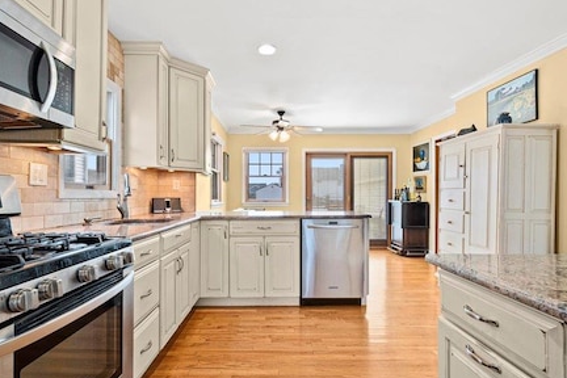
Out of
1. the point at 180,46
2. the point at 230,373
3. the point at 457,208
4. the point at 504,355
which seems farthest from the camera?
the point at 457,208

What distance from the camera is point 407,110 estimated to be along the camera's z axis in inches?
229

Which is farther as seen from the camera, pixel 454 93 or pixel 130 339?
pixel 454 93

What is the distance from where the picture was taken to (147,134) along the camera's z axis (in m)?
3.09

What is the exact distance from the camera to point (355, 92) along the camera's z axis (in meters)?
4.79

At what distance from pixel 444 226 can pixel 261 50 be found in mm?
2890

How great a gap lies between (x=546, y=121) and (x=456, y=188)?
1014 mm

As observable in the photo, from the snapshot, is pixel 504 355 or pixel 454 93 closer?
pixel 504 355

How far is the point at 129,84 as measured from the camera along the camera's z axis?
3.14 meters

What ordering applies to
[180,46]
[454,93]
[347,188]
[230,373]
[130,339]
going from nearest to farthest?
[130,339], [230,373], [180,46], [454,93], [347,188]

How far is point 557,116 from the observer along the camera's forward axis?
331 cm

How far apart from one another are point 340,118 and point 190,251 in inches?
164

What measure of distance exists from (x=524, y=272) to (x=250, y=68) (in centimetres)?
336

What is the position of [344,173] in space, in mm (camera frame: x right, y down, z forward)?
(1283, -313, 7564)

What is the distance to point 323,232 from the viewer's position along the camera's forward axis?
3520 mm

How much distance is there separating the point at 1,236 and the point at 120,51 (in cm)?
220

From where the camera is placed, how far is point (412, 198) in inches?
274

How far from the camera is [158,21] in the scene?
2768 mm

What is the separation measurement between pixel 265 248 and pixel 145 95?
1807mm

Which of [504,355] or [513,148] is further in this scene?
[513,148]

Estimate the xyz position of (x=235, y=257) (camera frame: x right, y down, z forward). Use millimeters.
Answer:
(-470, 673, 3423)

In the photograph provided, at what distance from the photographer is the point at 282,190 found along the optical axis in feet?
24.3

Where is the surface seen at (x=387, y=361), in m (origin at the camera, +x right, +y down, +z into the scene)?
(0.69, 1.15, 2.35)
